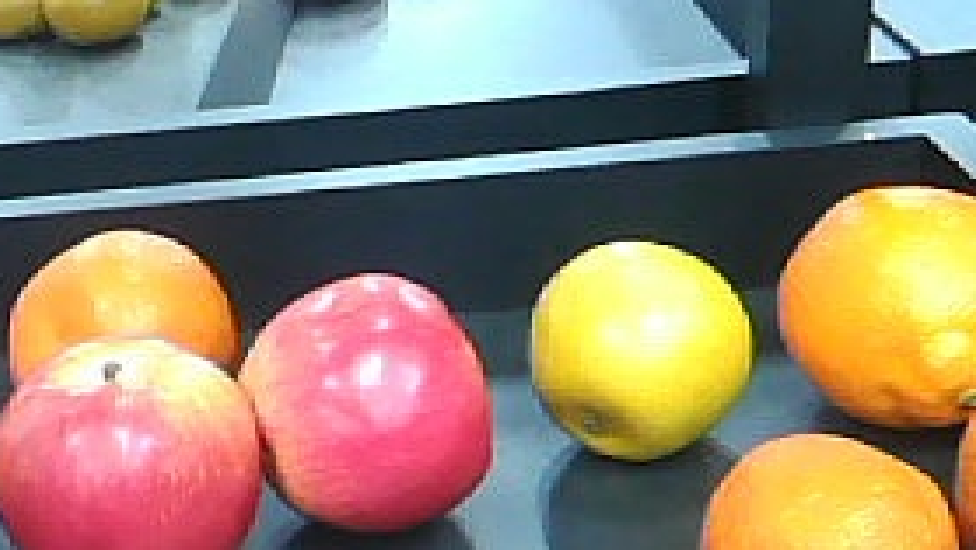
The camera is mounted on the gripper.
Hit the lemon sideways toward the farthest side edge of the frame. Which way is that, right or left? left
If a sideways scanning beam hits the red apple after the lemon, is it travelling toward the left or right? left
